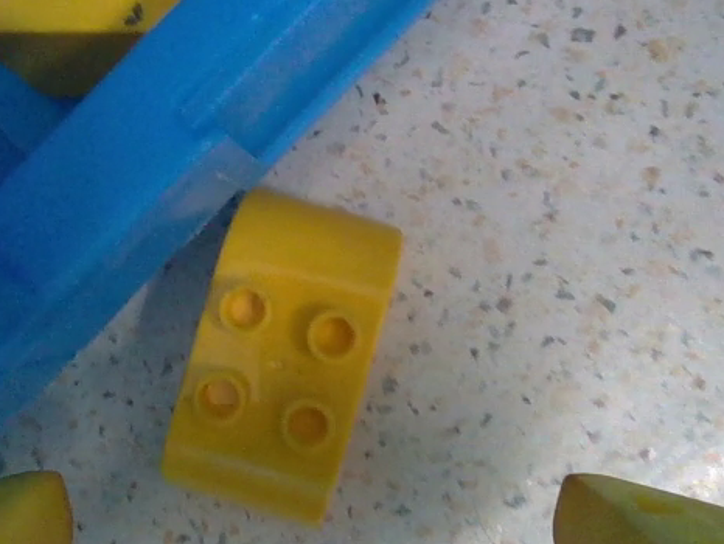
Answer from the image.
Pushing the blue tray at x=272, y=53 to the yellow brick at x=283, y=356 moves it, in depth from the camera, farther
Looking at the image, the blue tray at x=272, y=53 is positioned relative to the yellow brick at x=283, y=356 in this vertical direction: up.
